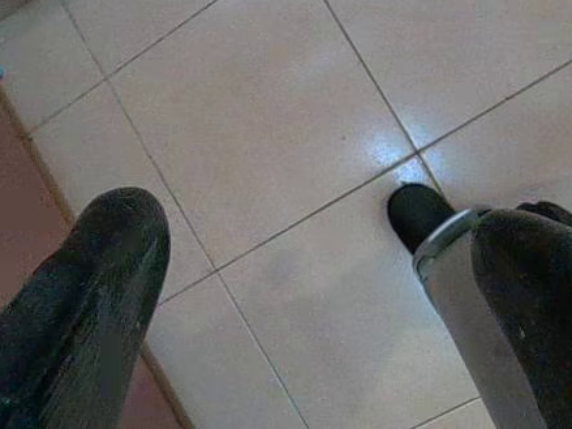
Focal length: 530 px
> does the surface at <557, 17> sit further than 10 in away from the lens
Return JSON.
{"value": true}
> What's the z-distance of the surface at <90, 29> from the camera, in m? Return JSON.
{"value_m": 0.695}
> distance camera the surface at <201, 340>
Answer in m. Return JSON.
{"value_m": 0.701}
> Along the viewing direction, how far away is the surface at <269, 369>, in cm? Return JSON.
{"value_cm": 68.7}
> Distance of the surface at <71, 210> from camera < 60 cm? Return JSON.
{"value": false}
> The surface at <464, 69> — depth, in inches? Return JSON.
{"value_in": 23.7}
